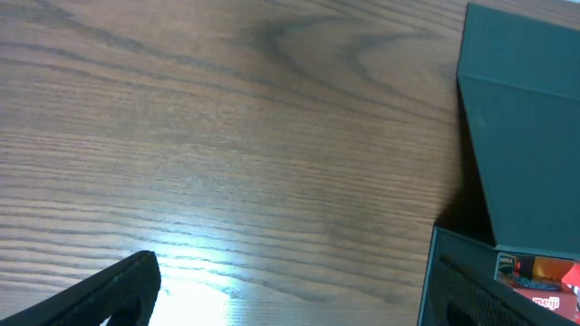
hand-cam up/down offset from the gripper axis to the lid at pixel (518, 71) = Up 0.9 in
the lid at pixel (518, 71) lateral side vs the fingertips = Right
